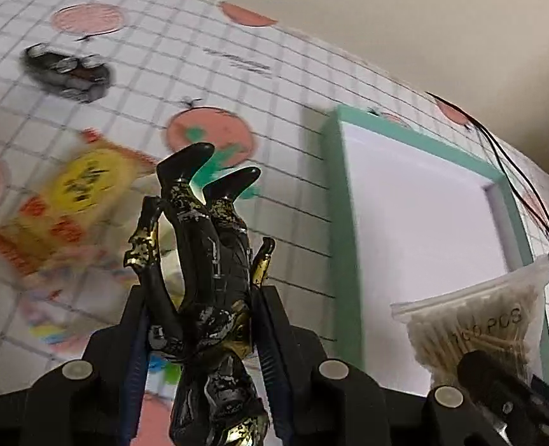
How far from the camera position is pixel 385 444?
0.062 m

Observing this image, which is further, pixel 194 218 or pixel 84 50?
pixel 84 50

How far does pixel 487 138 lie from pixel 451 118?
0.064 m

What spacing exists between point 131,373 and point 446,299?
16.3 centimetres

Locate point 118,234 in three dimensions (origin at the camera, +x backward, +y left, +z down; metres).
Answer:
(-0.214, 0.090, 0.007)

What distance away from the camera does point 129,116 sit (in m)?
0.264

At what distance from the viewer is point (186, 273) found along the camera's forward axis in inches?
4.43

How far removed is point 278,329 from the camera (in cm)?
9.8

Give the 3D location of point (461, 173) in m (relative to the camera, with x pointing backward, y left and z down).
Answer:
(-0.383, -0.203, -0.049)

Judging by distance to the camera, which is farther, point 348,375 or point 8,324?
point 8,324

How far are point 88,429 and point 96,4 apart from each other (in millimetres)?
390

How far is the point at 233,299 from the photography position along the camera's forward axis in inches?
4.37

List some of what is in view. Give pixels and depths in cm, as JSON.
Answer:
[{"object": "tray", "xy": [348, 244], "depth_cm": 25.1}, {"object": "swab bag", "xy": [482, 327], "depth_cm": 17.2}]

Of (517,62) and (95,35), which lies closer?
(95,35)

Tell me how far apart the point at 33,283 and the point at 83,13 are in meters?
0.288

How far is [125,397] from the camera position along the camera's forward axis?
0.240ft

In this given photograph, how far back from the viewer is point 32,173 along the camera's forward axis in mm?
211

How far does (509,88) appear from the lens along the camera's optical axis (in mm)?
488
